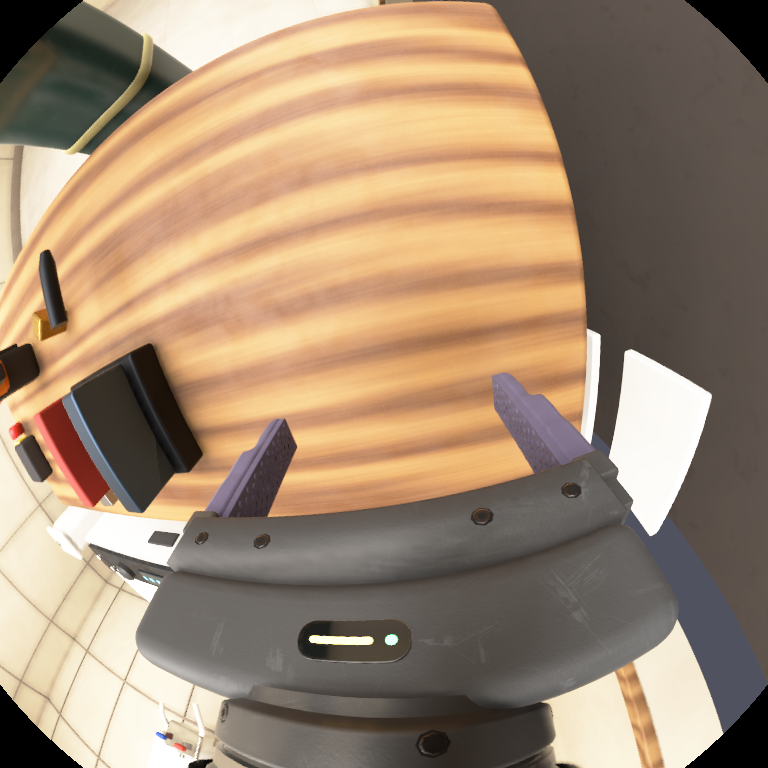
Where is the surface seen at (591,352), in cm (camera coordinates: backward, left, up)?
(-31.0, -26.6, 4.0)

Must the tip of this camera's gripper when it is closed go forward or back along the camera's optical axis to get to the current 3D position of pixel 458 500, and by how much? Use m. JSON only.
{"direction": "back", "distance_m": 0.092}

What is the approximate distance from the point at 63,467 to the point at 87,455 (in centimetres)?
3.5

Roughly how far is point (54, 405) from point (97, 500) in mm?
114

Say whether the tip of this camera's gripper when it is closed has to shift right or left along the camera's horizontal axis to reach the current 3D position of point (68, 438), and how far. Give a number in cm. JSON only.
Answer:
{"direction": "left", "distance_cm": 33.7}

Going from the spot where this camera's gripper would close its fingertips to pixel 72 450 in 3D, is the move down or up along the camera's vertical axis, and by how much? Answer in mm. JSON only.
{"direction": "down", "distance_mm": 55}

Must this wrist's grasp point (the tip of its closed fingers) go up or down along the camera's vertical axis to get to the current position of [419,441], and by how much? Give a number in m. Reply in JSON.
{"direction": "down", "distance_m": 0.034}

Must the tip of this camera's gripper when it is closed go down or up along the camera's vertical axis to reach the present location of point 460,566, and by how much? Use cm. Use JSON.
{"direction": "down", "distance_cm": 1.7}

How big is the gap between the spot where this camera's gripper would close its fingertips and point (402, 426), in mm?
97

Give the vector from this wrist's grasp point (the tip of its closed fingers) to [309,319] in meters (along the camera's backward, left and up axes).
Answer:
(-0.059, 0.058, 0.064)

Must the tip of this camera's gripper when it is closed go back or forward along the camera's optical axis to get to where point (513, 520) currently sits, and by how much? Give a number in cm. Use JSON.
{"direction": "back", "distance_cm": 10.2}

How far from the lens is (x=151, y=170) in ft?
0.502

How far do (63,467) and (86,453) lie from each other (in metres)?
0.035

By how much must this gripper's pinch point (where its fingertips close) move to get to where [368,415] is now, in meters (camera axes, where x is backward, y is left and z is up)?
(-0.090, 0.015, -0.010)

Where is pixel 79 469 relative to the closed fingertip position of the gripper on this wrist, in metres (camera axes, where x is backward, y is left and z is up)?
(-0.032, 0.330, -0.076)

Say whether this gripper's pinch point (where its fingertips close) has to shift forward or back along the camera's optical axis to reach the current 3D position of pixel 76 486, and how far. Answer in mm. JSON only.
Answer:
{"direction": "forward", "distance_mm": 24}

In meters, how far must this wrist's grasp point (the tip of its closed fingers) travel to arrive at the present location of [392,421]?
0.094

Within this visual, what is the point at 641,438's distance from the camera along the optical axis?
0.745 feet

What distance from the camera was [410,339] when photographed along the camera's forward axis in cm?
21.6

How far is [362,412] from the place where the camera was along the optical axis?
0.241 m
